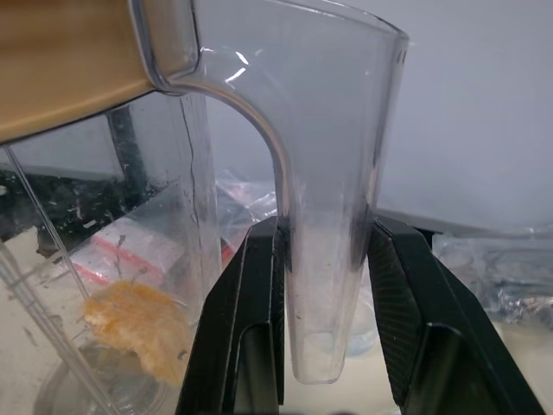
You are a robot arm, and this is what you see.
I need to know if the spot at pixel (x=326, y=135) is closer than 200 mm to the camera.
yep
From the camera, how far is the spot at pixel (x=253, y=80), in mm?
~71 mm
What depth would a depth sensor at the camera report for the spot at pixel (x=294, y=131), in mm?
~76 mm
